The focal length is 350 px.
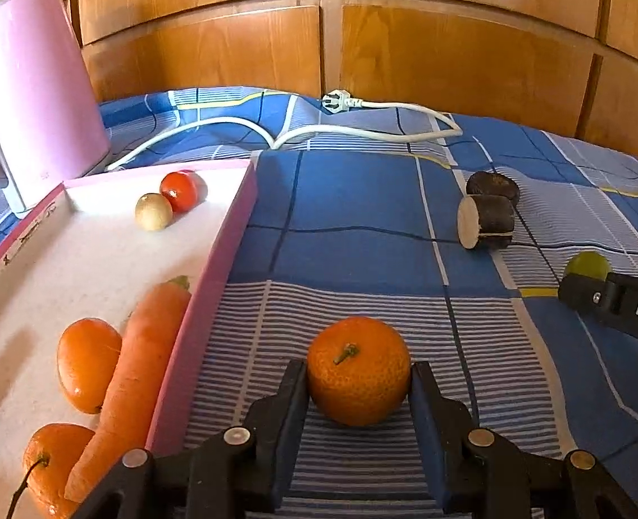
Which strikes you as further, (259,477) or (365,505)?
(365,505)

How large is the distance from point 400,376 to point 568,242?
0.614 ft

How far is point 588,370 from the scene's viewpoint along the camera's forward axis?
0.398 feet

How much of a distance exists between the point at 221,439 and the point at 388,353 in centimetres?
6.0

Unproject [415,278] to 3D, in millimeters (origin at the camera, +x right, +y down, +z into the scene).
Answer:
(51, 10, 179)

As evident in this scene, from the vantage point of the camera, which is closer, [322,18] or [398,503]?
[398,503]

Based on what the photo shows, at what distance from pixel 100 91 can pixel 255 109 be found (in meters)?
0.27

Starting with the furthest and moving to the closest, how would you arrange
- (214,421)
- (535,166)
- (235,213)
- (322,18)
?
(322,18)
(535,166)
(235,213)
(214,421)

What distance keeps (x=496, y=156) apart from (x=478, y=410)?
0.881ft

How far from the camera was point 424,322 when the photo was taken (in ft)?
0.51

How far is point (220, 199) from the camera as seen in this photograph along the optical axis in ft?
0.78

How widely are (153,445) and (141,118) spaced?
1.504ft

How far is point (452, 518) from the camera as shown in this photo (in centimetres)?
8.4

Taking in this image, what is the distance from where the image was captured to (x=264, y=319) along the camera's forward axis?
0.522ft

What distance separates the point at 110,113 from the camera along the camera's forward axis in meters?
0.40

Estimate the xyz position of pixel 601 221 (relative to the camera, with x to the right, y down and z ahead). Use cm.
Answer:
(24.0, -3.7, 22.2)

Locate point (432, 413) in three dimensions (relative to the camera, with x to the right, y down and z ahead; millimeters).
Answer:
(30, 42, 83)

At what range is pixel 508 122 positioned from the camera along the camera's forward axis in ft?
1.23

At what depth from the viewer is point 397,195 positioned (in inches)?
9.42

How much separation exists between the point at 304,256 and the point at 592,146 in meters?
0.46

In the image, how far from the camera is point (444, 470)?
0.06 metres

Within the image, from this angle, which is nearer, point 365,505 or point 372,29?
point 365,505

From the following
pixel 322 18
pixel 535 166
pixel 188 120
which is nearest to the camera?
pixel 535 166
